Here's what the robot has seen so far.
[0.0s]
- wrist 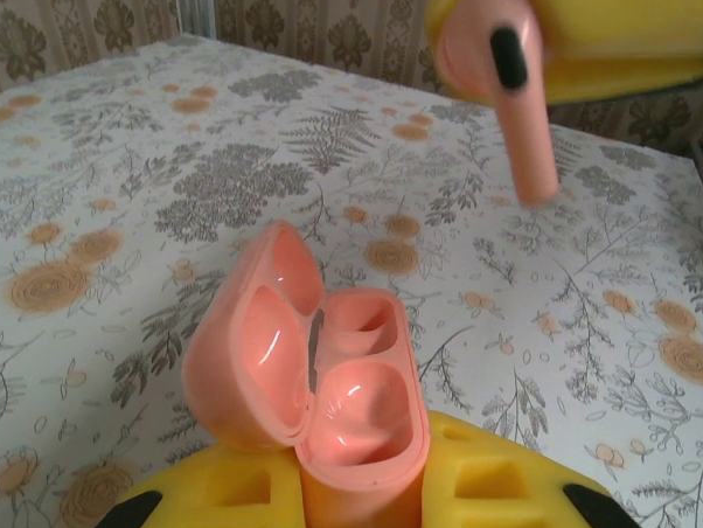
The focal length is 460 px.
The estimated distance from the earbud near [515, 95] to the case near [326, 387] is 2.1 inches.
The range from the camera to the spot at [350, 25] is 25.6 inches.
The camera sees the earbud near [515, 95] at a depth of 2.2 inches.
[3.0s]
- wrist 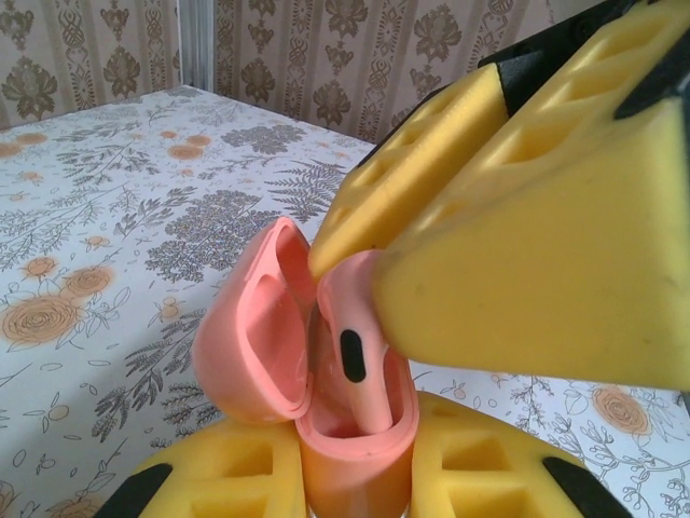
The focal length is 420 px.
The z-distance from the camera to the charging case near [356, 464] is 2.5 inches.
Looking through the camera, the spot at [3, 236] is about 12.8 inches away.
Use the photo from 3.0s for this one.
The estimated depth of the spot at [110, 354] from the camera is 10.2 inches.
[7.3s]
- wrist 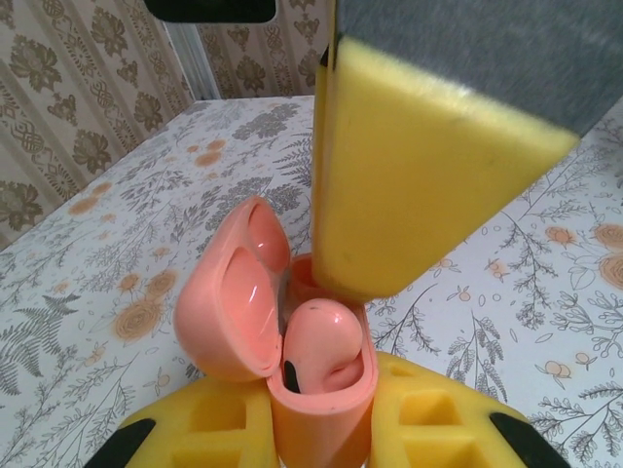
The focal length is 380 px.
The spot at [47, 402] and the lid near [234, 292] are 12.6 inches apart.
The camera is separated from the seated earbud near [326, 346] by 2.7 inches.
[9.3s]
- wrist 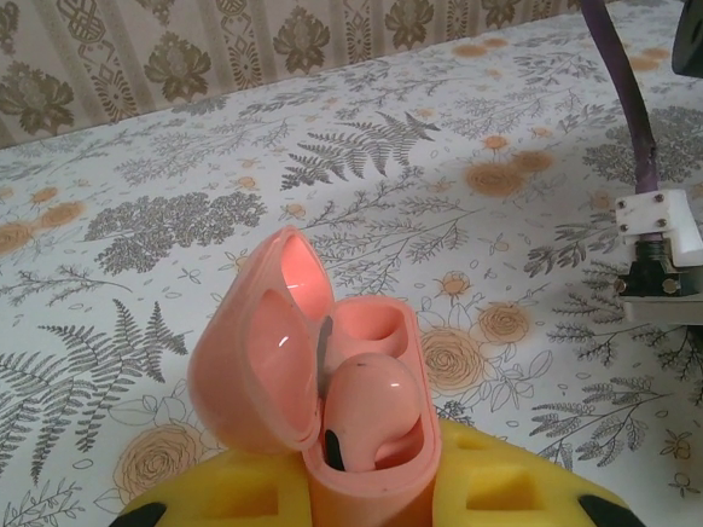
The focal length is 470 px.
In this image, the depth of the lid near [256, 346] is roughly 2.6 inches.
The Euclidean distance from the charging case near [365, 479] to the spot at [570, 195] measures 13.0 inches.
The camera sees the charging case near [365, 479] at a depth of 2.5 inches.
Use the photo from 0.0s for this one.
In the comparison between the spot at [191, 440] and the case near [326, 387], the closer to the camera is the case near [326, 387].
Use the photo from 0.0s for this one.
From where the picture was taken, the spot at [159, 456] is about 8.0 inches away.
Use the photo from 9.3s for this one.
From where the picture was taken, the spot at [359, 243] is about 12.5 inches away.
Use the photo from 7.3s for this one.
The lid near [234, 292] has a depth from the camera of 2.7 inches.
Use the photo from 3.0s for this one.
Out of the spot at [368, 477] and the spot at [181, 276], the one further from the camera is the spot at [181, 276].
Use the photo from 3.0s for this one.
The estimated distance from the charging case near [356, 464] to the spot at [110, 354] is 9.8 inches.
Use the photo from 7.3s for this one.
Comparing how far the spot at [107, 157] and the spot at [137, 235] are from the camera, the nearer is the spot at [137, 235].
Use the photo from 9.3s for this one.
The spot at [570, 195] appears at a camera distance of 13.4 inches.
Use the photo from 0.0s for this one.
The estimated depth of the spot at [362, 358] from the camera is 3.2 inches.
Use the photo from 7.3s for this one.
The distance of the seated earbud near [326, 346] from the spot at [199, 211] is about 16.3 inches.
